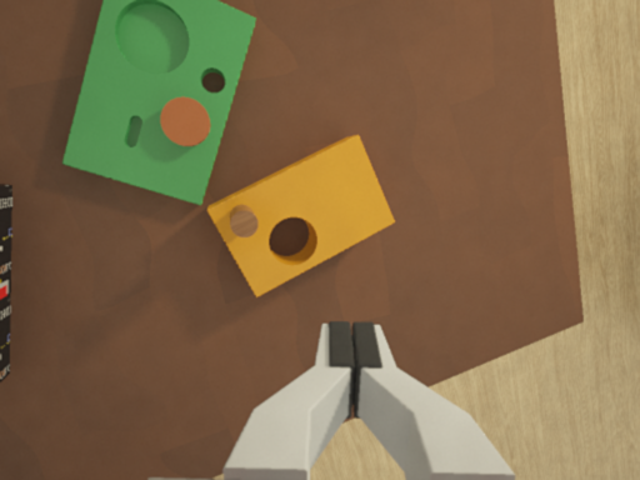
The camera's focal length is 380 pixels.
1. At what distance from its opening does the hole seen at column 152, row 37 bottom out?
0.8cm
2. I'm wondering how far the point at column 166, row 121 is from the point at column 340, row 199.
12.8cm
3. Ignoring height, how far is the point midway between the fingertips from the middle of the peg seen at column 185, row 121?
10.8cm
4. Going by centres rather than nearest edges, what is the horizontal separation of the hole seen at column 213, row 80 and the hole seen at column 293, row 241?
12.2cm
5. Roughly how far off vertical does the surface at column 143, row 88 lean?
90 degrees
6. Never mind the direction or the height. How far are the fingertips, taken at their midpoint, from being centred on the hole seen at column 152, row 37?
16.2cm
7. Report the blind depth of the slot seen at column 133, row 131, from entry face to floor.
0.6cm
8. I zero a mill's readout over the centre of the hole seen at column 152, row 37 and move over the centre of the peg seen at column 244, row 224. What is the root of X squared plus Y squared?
12.7cm
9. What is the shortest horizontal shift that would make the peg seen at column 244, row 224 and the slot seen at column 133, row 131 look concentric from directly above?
8.9cm
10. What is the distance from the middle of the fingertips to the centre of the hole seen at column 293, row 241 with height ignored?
0.9cm
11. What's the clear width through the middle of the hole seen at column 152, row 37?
4.5cm
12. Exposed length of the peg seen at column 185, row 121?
0.9cm
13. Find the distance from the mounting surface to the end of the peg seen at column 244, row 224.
3.6cm
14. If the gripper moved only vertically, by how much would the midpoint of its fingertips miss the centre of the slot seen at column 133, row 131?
12.7cm
